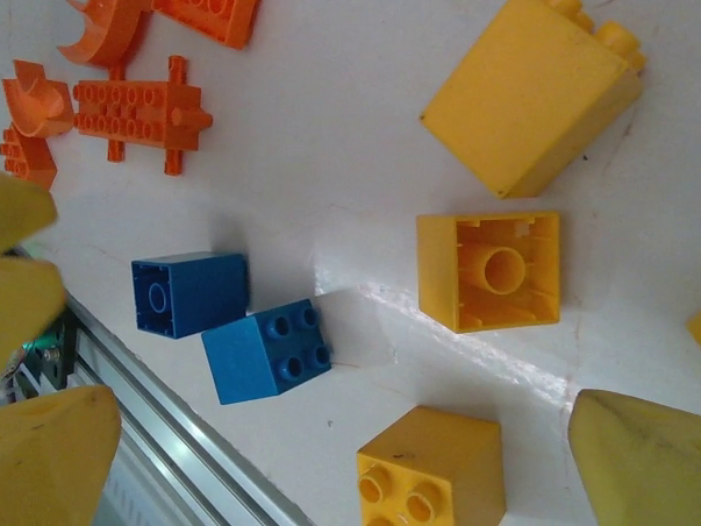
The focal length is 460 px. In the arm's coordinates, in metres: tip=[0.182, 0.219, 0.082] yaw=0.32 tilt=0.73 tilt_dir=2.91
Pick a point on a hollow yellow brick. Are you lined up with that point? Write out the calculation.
Hollow yellow brick: pixel (488, 270)
Where the gripper would land, going straight down: (477, 330)
Error right in the image ≈ 0.010 m
Error up in the image ≈ 0.023 m
Image right, in the arm's axes = (cos(yaw), sin(yaw)) = (cos(0.32), sin(0.32)) = (0.949, 0.315)
Image up, in the arm's axes = (-sin(yaw), cos(yaw)) = (-0.315, 0.949)
Move = error right × image right + error up × image up = 0.010 × (0.949, 0.315) + 0.023 × (-0.315, 0.949) = (0.002, 0.025) m
Target = tip + move = (0.182, 0.219) + (0.002, 0.025) = (0.184, 0.244) m
Distance to move = √(0.002² + 0.025²) = 0.025 m
Lined up (within 0.02 m)? 0.025 ≥ 0.02, so no
